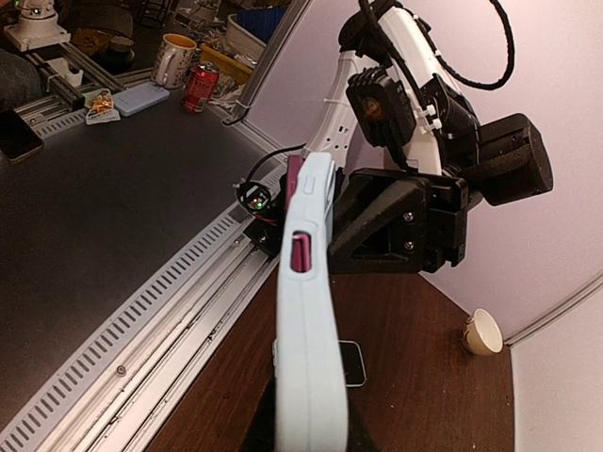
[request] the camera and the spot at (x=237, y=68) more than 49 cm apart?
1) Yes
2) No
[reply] 1
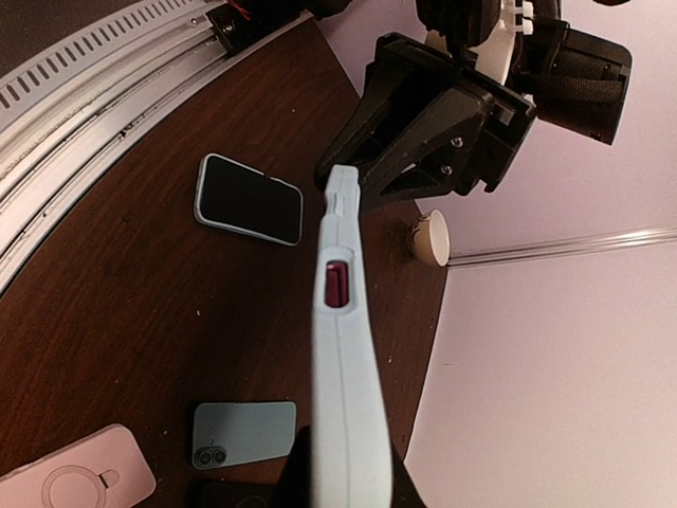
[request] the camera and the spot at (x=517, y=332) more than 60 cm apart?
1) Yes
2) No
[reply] 1
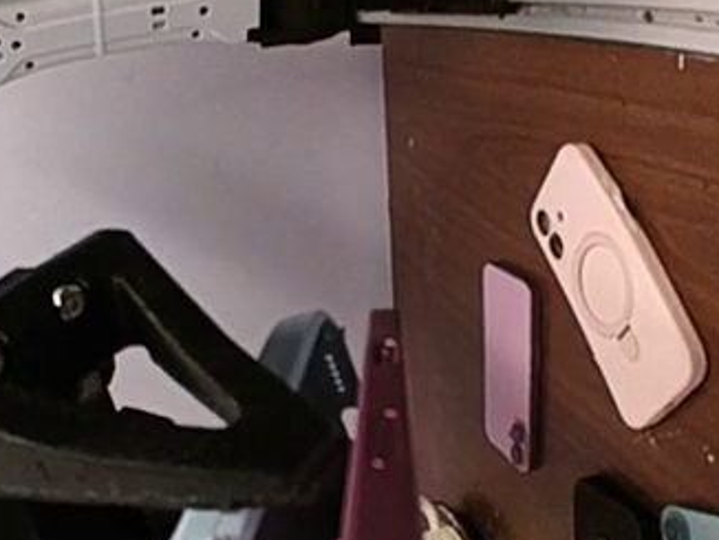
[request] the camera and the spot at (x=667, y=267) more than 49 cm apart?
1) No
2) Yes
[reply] 1
